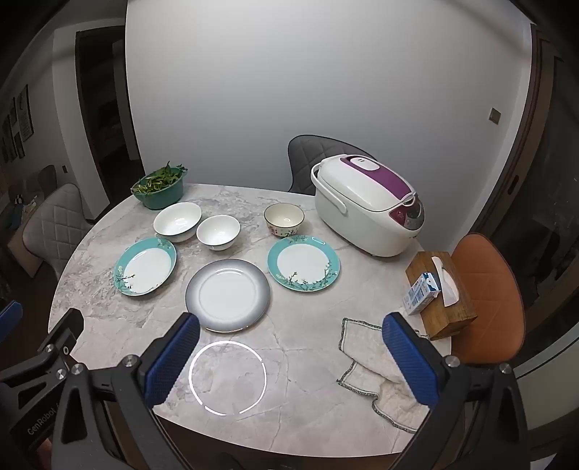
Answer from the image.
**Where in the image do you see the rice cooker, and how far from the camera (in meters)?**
(366,206), 0.513m

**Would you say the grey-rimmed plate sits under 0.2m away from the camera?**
No.

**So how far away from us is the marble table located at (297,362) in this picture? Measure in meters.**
~0.415m.

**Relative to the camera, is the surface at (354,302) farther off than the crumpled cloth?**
Yes.

